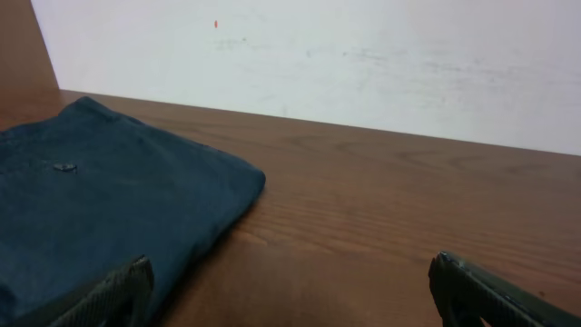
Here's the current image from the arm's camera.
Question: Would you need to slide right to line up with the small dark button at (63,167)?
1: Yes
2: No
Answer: 2: No

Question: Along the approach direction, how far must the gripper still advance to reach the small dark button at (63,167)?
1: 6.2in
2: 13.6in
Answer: 1: 6.2in

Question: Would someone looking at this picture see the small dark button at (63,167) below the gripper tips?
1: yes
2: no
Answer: 2: no

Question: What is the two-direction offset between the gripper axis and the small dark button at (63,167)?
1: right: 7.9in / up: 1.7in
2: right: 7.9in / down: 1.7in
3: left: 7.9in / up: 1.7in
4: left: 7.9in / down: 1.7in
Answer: 4: left: 7.9in / down: 1.7in

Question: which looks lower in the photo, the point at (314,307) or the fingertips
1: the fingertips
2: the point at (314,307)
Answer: 2: the point at (314,307)

